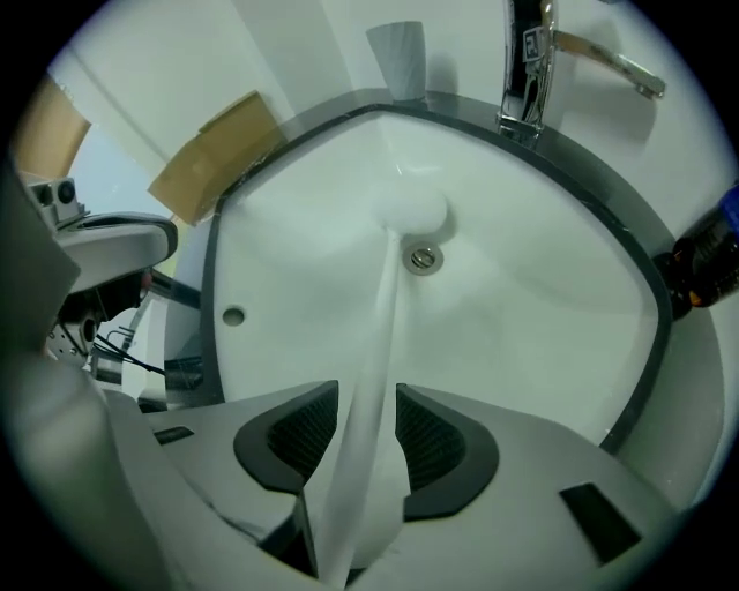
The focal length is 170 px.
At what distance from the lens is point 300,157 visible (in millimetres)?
246

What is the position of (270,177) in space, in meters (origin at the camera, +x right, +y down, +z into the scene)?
(-0.173, -0.205, 0.249)

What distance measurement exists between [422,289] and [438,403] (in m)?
0.183

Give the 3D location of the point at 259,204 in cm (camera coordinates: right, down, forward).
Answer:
(-19.3, -15.6, 25.8)

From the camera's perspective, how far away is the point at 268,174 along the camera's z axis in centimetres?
24.7

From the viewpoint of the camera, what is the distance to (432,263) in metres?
0.262

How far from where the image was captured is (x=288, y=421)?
0.061 metres

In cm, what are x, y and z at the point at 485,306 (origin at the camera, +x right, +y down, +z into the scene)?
(15.5, 1.7, 20.8)

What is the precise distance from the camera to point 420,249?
0.278 m

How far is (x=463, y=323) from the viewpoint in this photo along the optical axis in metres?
0.206

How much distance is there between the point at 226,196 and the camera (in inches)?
9.34

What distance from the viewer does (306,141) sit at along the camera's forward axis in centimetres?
23.8

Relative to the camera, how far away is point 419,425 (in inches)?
2.99
